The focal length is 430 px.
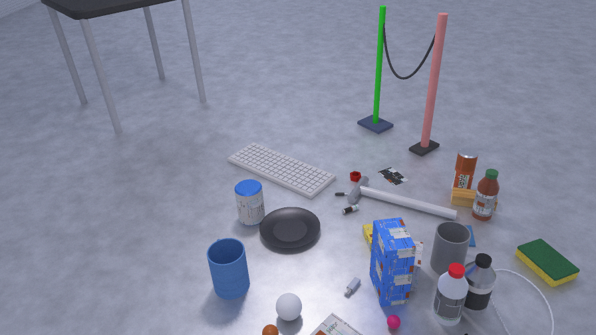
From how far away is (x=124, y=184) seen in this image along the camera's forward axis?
1372 mm

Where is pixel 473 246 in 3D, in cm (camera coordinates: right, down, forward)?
(44.2, 20.0, 108.0)

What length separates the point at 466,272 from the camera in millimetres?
885

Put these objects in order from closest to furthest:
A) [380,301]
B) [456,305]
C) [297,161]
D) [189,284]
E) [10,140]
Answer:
[456,305], [380,301], [189,284], [297,161], [10,140]

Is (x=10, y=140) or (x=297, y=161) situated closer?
(x=297, y=161)

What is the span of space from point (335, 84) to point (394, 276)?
4.047 feet

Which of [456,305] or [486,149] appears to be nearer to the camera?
[456,305]

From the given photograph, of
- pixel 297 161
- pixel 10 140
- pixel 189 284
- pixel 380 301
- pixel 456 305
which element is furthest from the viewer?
pixel 10 140

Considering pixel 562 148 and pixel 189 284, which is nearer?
pixel 189 284

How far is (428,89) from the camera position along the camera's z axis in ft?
4.408

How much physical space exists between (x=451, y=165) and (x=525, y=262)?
0.428m

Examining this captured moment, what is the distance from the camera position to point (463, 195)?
1.206 m

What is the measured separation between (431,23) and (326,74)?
103.6cm

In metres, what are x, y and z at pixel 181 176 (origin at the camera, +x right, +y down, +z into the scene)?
(-0.377, 0.029, 1.396)

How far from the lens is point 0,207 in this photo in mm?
1301

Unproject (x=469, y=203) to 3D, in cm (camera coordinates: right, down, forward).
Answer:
(47.9, 10.0, 120.2)

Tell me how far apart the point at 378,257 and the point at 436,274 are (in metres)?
0.195

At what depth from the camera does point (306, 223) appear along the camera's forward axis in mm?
1170

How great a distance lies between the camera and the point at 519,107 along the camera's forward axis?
1696 mm

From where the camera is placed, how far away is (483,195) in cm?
111.7

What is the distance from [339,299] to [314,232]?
211 mm

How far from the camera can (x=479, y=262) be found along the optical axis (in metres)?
0.856

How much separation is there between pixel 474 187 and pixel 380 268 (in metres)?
0.537
